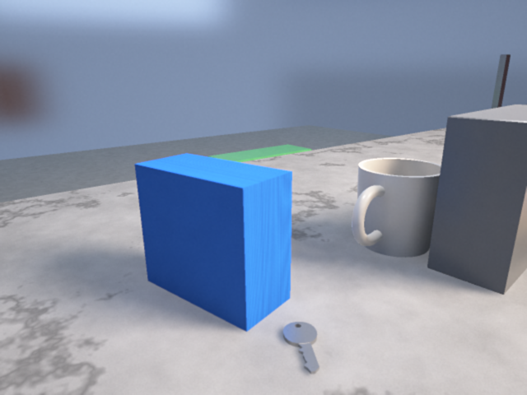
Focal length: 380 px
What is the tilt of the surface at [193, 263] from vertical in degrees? 0
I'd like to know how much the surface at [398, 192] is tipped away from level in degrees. 89
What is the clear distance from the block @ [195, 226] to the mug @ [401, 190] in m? 0.070
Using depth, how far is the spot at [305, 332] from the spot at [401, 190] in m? 0.153
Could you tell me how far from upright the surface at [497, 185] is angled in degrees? 0
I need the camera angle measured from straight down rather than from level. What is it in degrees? 72
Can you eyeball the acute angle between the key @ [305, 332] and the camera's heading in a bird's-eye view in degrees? 16
